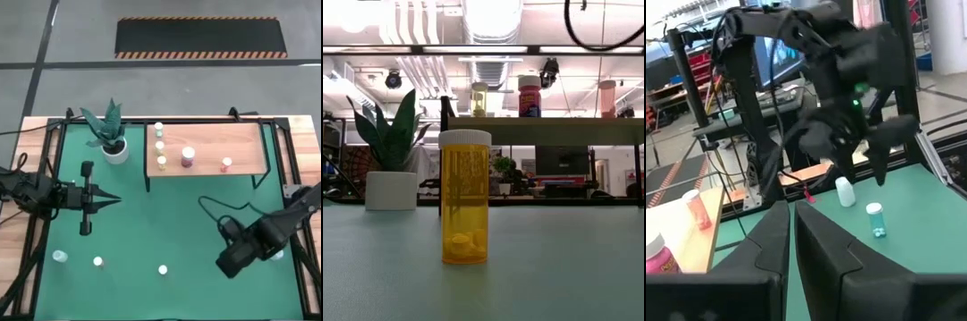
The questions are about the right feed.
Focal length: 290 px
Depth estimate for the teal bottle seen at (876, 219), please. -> 0.546m
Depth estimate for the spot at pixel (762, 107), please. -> 1.162m
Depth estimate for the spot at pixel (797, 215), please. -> 0.092m
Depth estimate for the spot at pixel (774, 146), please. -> 0.692m
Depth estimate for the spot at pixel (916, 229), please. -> 0.549m
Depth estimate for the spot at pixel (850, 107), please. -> 0.429m
